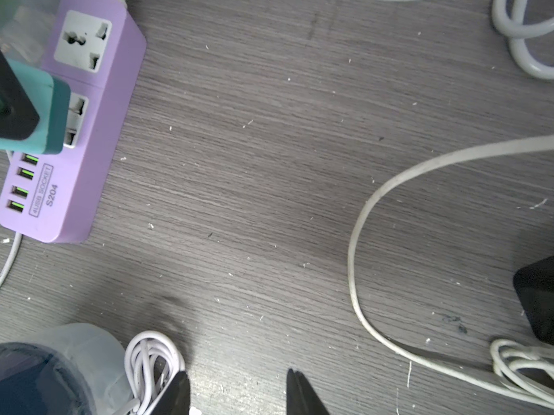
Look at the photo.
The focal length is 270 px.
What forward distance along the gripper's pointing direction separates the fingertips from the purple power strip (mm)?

About 104 mm.

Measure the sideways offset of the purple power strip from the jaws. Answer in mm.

Left 130 mm.

